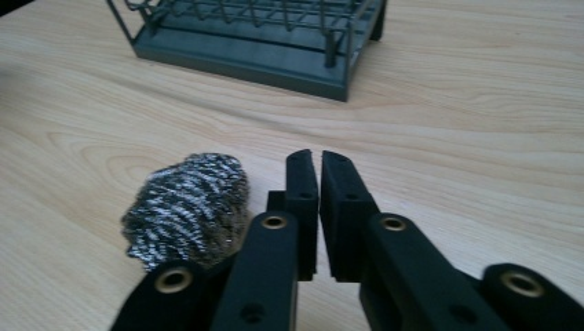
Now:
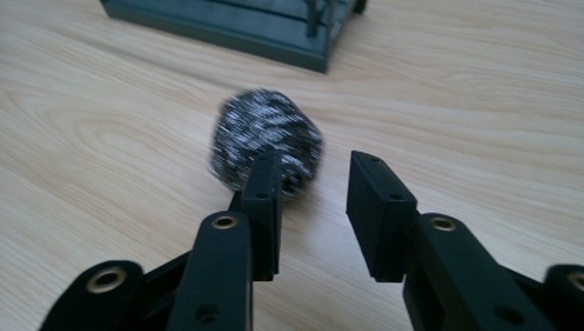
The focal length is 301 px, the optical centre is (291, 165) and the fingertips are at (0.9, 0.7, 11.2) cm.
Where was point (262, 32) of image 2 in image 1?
[282, 65]
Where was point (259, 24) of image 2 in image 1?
[279, 57]
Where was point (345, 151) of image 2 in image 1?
[369, 179]
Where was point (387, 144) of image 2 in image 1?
[412, 170]
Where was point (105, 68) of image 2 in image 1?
[134, 105]
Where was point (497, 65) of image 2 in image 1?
[523, 84]
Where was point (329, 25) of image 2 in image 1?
[348, 55]
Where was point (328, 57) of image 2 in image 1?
[348, 85]
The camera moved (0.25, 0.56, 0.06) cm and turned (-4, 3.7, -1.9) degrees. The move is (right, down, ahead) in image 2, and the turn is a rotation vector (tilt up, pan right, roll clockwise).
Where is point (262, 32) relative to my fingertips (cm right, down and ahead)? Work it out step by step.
Match in image 1: (282, 65)
Lens distortion: small
With the camera's turn undone = (282, 65) rotated by (4, -3.7, 1.9) degrees = (266, 40)
Shift in y = 40 - 32 = 8 px, too small to triangulate
Depth ~ 23.0 cm
Right of the camera = (x - centre x) * depth / focal length = (262 - 291) * 23.0 / 301 = -2.2 cm
Down from the camera = (y - centre y) * depth / focal length = (32 - 165) * 23.0 / 301 = -10.2 cm
From the fingertips = (right, down, depth) - fingertips = (-2.2, -10.2, 23.0) - (0.9, 0.7, 11.2) = (-3.1, -10.9, 11.8) cm
Between the fingers? no
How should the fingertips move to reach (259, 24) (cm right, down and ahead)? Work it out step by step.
Match in image 1: (279, 57)
Lens distortion: small
With the camera's turn undone = (279, 57) rotated by (4, -3.7, 1.9) degrees = (263, 31)
Shift in y = 31 - 24 = 7 px, too small to triangulate
Depth ~ 23.3 cm
Right of the camera = (x - centre x) * depth / focal length = (259 - 291) * 23.3 / 301 = -2.5 cm
Down from the camera = (y - centre y) * depth / focal length = (24 - 165) * 23.3 / 301 = -10.9 cm
From the fingertips = (right, down, depth) - fingertips = (-2.5, -10.9, 23.3) - (0.9, 0.7, 11.2) = (-3.4, -11.6, 12.1) cm
Between the fingers? no
